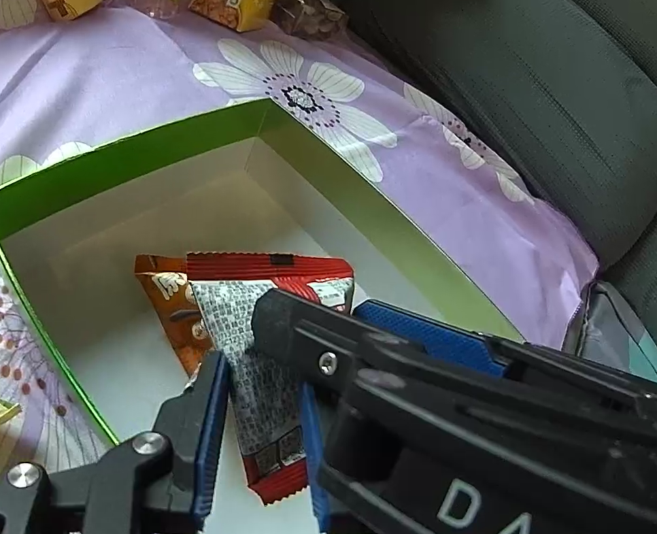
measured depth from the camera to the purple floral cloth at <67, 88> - 28.7 centimetres.
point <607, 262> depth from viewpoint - 62.1 centimetres.
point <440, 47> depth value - 62.4 centimetres.
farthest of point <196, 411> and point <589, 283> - Point <589, 283>.
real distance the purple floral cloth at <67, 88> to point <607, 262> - 80.7 centimetres.
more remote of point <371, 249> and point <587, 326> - Point <587, 326>.
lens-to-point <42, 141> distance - 24.9 centimetres.
